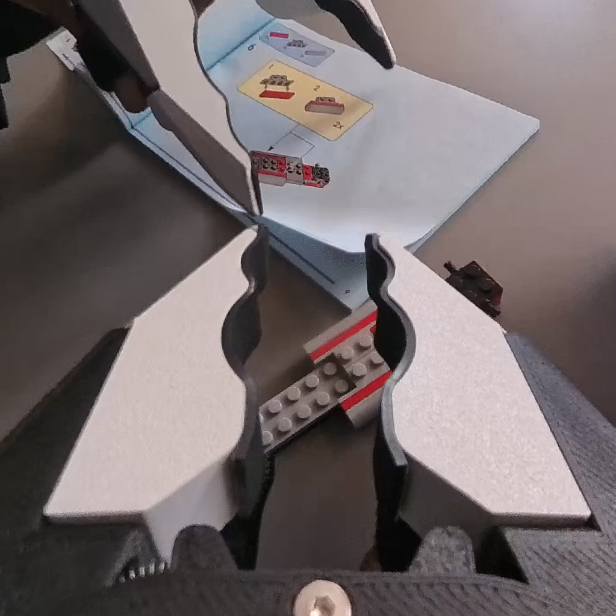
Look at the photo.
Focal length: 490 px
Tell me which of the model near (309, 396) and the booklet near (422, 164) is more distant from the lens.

the booklet

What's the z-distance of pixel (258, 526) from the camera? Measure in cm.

around 16.7 centimetres

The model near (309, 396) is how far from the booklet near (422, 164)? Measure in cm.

around 12.1 centimetres

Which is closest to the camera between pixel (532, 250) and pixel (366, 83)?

pixel (532, 250)

